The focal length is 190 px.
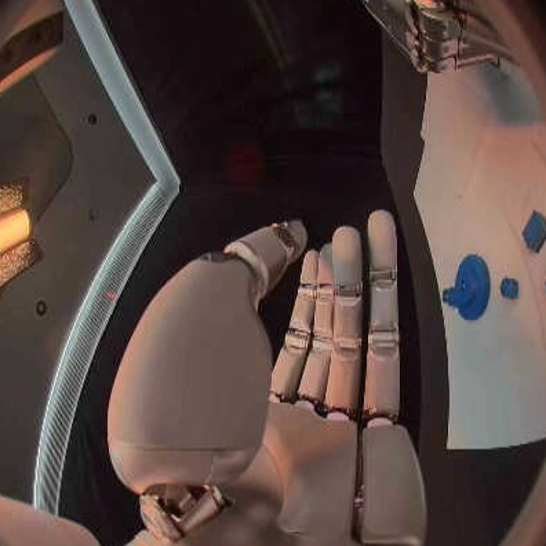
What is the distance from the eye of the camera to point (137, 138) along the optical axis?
3.643 ft

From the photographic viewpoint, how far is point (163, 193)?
4.571 feet

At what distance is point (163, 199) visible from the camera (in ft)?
4.580

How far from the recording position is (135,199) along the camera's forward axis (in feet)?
3.958

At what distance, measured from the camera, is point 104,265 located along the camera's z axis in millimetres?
1046

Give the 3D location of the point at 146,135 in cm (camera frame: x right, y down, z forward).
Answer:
(-101.5, -94.2, 117.4)

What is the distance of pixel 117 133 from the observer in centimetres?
96.4

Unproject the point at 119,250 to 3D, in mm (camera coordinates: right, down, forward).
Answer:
(-1182, -165, 1134)

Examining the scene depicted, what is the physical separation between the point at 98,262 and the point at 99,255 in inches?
1.71

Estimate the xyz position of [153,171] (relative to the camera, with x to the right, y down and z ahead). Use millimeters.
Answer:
(-987, -710, 1294)

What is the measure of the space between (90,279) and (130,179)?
69.1 cm

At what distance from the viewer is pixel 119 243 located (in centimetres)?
113.3

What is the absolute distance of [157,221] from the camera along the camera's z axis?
137.5 centimetres

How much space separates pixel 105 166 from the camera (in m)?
0.940
